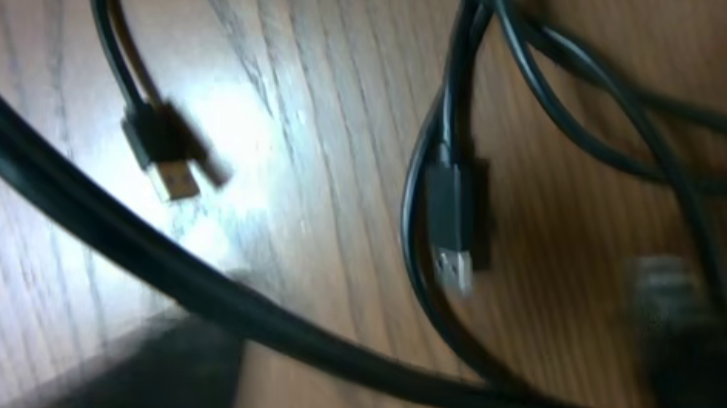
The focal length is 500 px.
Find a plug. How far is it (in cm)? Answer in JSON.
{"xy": [153, 133], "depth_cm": 16.2}
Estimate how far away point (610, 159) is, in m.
0.151
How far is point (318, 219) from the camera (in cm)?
16.5
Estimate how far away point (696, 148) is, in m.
0.154
